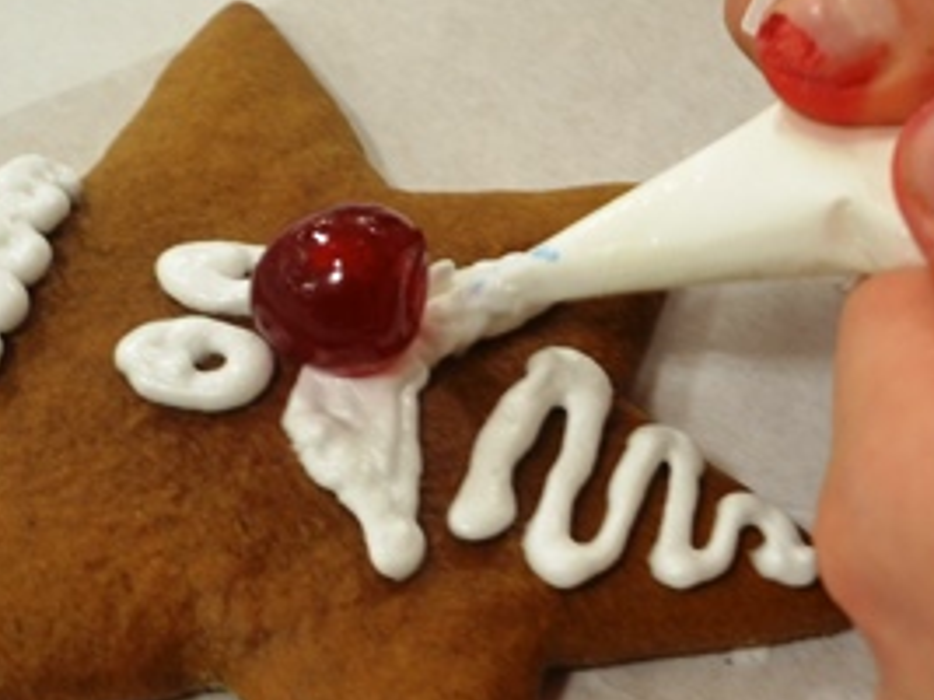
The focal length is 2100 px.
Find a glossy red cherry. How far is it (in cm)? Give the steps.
Location: (341, 288)
Opposite edges: (260, 334), (425, 246)
Span in pixels = sqrt((425 - 260)**2 + (334 - 246)**2) = 187 px
True span ~ 2.0 cm
Depth = focal length * true span / span in pixels = 2100 * 2.0 / 187 = 22.5 cm
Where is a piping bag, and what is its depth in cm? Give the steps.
Location: (722, 222)
Opposite edges: (467, 285), (886, 180)
Span in pixels = sqrt((886 - 467)**2 + (285 - 180)**2) = 432 px
True span ~ 4.6 cm
Depth = focal length * true span / span in pixels = 2100 * 4.6 / 432 = 22.4 cm
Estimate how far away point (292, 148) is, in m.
0.258
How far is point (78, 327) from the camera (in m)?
0.240
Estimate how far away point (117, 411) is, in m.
0.234
